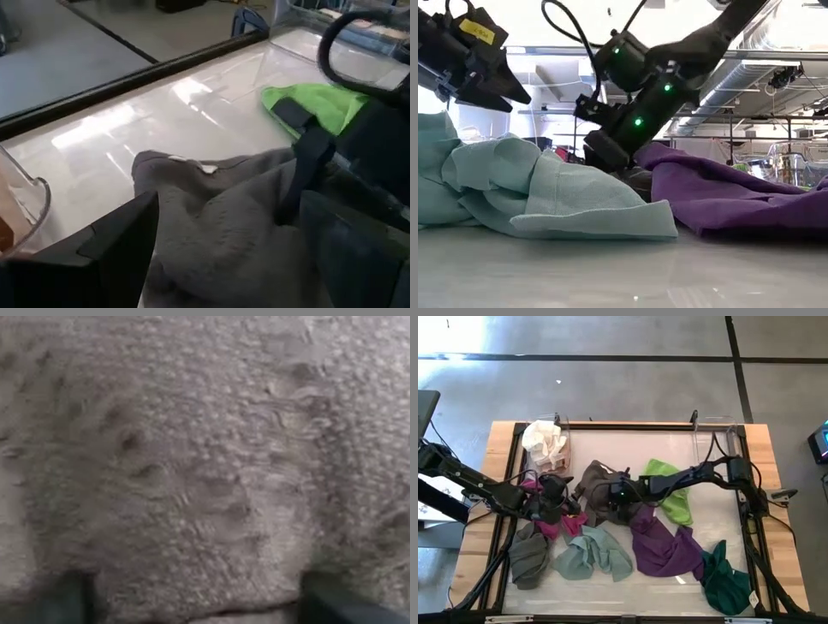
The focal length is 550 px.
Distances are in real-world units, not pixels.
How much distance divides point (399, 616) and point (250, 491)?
0.097 ft

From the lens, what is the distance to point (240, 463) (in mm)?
92

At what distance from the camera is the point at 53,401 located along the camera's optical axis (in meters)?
0.096

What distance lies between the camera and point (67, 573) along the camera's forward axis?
10.0cm

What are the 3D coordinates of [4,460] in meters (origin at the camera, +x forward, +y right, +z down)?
(0.098, -0.037, -0.002)

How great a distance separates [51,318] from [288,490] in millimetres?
52

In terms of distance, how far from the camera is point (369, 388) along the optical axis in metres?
0.096

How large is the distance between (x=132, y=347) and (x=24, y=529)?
37 mm

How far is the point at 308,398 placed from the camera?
95 mm

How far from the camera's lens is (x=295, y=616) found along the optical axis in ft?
0.326

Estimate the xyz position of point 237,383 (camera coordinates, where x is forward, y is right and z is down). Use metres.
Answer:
(0.093, 0.005, -0.014)

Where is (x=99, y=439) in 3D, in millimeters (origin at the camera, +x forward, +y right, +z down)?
(94, -18, -5)

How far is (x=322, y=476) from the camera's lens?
0.096 meters

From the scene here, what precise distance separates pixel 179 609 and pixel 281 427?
3.5 cm

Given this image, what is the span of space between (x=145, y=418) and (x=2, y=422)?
2.8cm

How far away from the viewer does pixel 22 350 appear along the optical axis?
0.099 m

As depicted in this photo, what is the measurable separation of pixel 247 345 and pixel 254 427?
0.045ft

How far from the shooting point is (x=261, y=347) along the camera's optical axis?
95 mm
